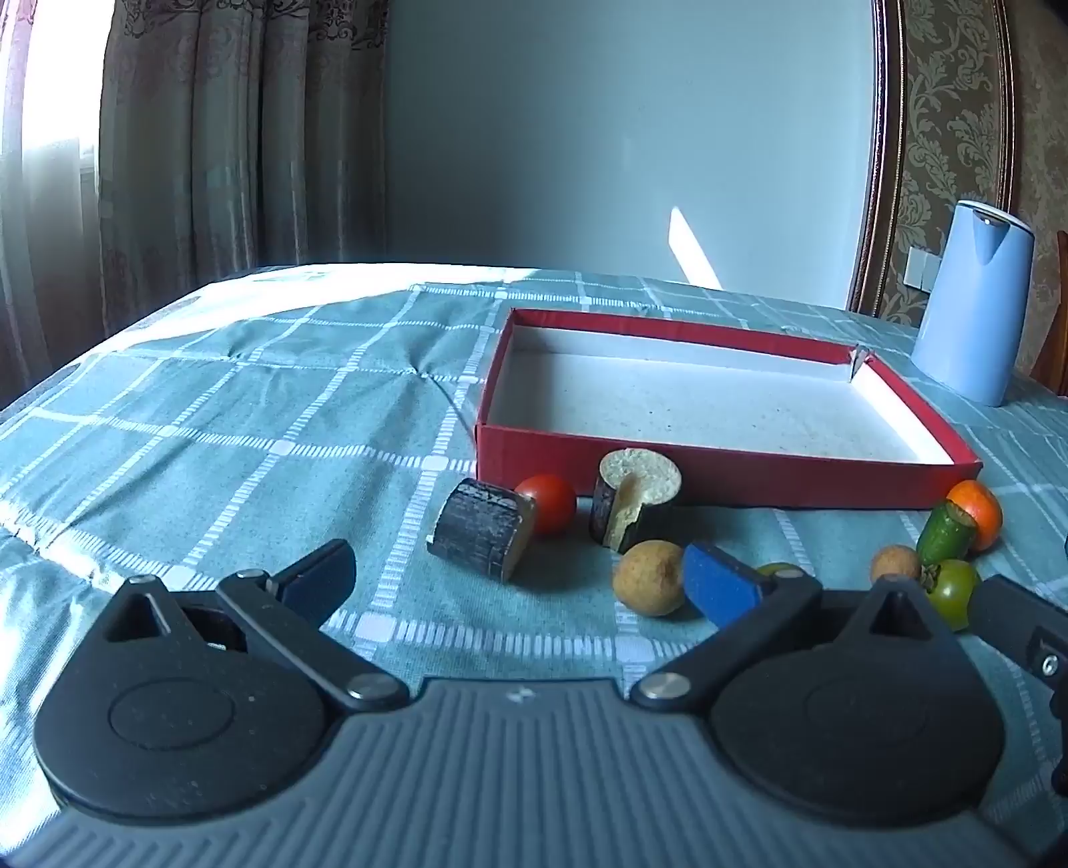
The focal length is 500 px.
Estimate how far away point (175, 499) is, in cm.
20.0
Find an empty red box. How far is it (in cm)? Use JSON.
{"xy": [727, 477], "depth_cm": 21.4}
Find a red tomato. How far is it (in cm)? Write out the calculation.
Pixel: (549, 502)
Edge pixels: (536, 473), (563, 530)
Size in the image = √((563 - 536)² + (530 - 473)²) = 63 px
Real size ≈ 2.6 cm
Distance = focal length × real size / size in the image = 500 × 2.6 / 63 = 20.6 cm
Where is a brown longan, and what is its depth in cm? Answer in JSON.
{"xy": [649, 577], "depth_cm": 16.1}
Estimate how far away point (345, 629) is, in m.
0.152
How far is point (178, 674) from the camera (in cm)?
5.4
